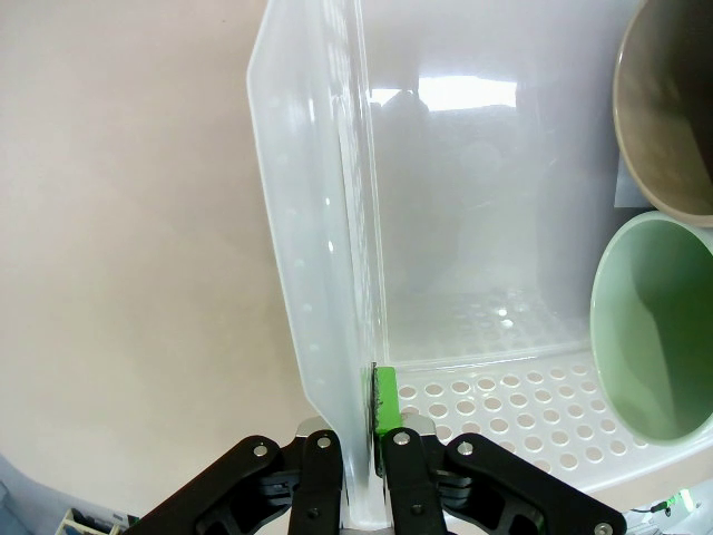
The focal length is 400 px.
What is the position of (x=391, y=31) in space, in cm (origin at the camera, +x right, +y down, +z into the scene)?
(1.4, -9.8, 14.4)

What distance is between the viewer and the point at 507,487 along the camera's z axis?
79 mm

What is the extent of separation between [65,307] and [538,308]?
265mm

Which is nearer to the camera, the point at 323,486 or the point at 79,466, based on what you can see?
the point at 323,486

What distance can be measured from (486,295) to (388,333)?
5.4 centimetres

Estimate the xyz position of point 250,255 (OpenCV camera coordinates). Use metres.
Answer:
(-0.046, -0.008, 0.172)

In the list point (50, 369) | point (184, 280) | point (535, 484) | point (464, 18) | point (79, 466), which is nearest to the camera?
point (535, 484)

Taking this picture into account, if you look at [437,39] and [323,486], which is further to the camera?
[437,39]

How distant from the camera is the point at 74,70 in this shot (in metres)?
0.135

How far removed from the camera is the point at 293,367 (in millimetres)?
199

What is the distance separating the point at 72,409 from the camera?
234 mm

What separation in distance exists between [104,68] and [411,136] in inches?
5.50

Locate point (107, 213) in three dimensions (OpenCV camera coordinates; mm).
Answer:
(-118, -28, 166)

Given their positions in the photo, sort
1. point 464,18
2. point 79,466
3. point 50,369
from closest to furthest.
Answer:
1. point 464,18
2. point 50,369
3. point 79,466

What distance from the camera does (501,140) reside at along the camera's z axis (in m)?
0.162

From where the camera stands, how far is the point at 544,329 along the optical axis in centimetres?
19.6

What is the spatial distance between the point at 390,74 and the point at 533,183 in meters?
0.081

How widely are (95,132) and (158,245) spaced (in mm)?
62

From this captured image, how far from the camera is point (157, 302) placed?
186 millimetres

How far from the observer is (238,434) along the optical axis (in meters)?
0.224

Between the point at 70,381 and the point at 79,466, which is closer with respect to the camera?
the point at 70,381

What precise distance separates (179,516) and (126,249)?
14.1 centimetres

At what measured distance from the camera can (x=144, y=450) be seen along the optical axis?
9.60 inches
